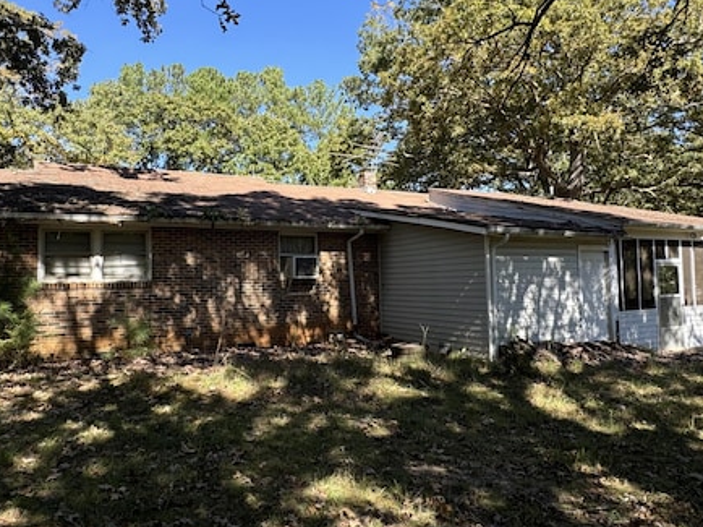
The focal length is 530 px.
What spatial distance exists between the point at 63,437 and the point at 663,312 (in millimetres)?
13266

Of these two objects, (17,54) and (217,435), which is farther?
(17,54)

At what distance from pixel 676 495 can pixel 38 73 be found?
35.6 feet

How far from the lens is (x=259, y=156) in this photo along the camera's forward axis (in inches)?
1162

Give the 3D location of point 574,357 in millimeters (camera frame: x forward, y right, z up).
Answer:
(10564, 4226, -1790)

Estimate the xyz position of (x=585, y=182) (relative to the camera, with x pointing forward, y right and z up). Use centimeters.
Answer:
(2432, 1025, 359)

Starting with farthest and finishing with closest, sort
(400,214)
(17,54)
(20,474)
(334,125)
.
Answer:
(334,125)
(400,214)
(17,54)
(20,474)

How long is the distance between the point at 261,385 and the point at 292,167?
2328 centimetres

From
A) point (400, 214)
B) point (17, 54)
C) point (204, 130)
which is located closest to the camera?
point (17, 54)

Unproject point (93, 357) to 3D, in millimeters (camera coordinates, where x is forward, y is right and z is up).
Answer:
(9367, -4678, -1693)

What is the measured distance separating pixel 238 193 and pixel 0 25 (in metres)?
6.13

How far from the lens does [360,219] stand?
40.4 feet

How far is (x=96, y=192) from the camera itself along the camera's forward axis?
36.1 ft

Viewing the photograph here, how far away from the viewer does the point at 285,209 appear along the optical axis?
12.2 metres

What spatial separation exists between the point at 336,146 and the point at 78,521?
2728cm

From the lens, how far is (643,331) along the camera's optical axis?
1299cm

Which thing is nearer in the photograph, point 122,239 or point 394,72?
point 122,239

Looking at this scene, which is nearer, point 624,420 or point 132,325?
point 624,420

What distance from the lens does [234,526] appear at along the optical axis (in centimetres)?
413

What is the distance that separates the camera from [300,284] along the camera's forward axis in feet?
39.3

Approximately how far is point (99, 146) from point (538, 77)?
19817mm

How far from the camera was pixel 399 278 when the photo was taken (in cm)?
1259

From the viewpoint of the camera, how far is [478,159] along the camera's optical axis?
23.0 meters
